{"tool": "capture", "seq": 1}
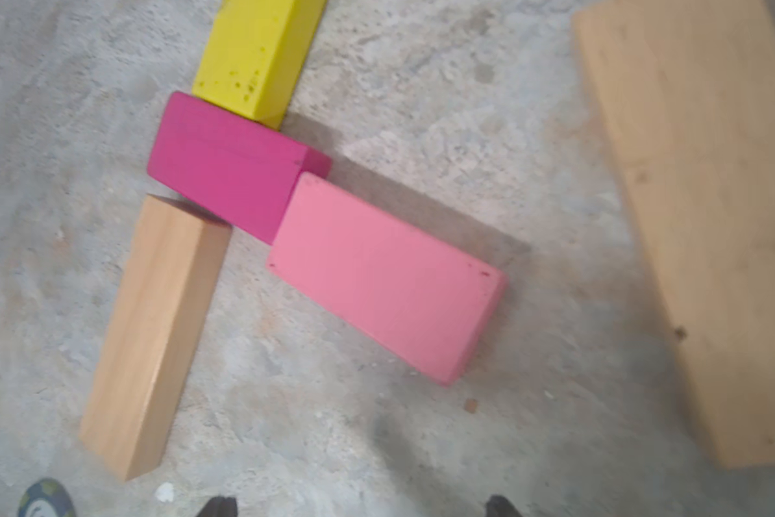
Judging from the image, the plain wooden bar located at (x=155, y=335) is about 93 millimetres long.
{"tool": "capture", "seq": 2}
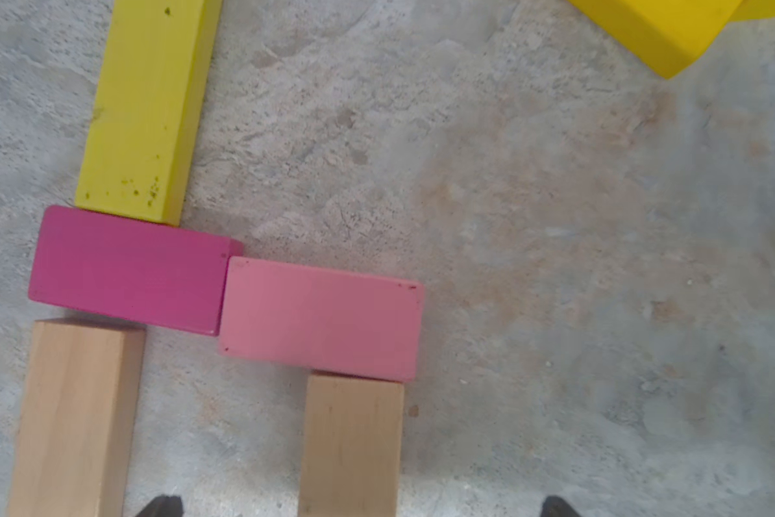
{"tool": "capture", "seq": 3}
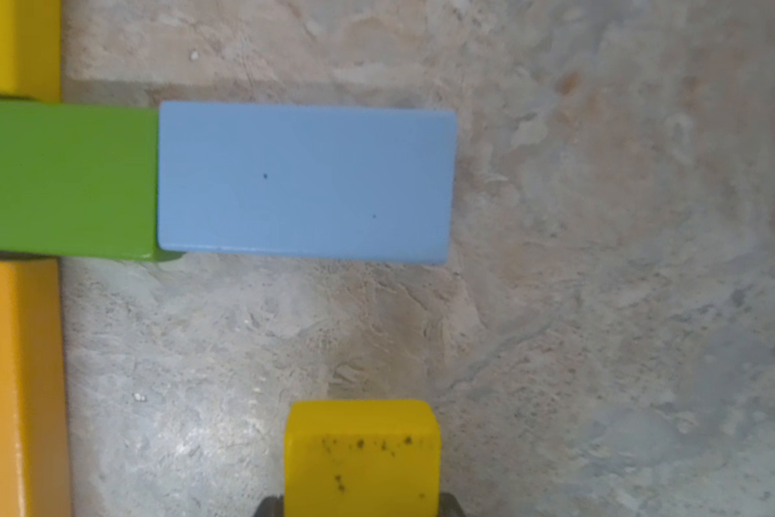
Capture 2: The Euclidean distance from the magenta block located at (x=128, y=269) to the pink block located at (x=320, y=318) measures 62 millimetres.
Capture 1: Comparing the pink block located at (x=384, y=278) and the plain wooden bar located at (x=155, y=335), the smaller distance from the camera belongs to the pink block.
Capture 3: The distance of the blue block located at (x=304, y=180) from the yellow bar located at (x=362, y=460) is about 52 millimetres.
